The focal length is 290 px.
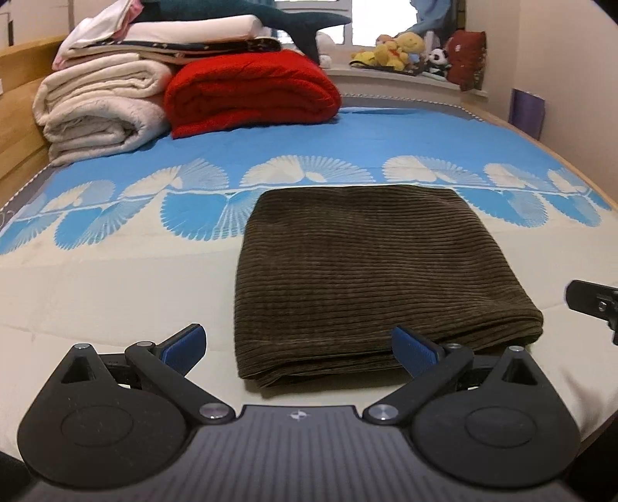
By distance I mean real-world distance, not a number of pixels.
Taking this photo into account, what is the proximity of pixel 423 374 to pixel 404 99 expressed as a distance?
1534 mm

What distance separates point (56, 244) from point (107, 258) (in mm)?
191

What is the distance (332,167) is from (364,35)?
1.924 meters

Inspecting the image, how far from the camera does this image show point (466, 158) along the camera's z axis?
68.9cm

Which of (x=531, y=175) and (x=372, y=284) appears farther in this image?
(x=531, y=175)

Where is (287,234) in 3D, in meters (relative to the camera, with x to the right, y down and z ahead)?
(-0.018, -0.027, 0.332)

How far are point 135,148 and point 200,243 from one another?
0.669 meters

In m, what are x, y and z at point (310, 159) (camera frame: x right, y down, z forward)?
(0.018, -0.229, 0.645)

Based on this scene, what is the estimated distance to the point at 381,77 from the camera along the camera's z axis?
3.951 ft

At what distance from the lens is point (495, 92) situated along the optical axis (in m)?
1.142

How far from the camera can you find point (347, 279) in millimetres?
284

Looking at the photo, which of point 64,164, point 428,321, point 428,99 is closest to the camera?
point 428,321

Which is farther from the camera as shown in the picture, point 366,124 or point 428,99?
point 428,99

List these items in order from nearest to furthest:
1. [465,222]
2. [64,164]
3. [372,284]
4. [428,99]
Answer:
1. [372,284]
2. [465,222]
3. [64,164]
4. [428,99]

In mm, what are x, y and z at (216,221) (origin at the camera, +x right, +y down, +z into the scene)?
(-144, -60, 461)

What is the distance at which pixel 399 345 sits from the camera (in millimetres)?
133

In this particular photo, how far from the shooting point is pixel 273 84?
749mm

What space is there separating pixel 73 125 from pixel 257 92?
0.700 metres

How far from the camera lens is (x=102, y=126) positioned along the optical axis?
29.07 inches

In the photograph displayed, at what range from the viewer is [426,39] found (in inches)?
52.28

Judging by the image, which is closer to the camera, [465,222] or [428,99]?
[465,222]

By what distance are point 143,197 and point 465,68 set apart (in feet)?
5.350

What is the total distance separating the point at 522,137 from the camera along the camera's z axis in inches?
34.07
